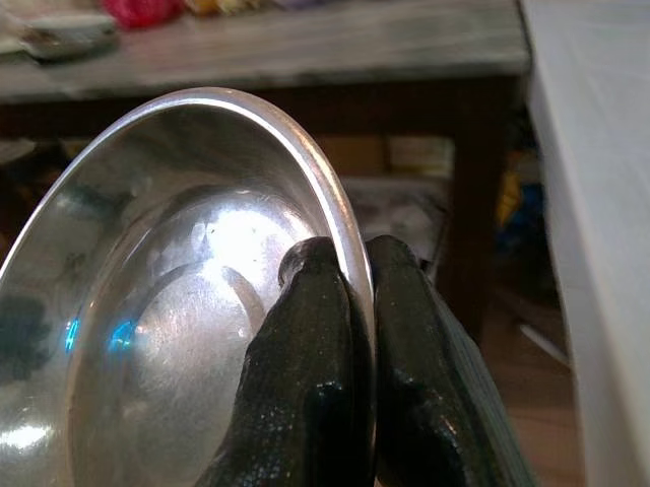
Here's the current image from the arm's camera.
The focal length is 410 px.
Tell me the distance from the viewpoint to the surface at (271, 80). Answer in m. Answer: Looks like 0.469 m.
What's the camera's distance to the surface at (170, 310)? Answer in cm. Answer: 15.1 cm.
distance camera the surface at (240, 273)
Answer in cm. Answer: Looks like 13.6 cm.
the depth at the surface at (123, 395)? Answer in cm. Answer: That's 15.1 cm.
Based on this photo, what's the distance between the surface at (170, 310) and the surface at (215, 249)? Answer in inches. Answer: I get 1.2 in.
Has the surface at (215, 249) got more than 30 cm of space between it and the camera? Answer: no
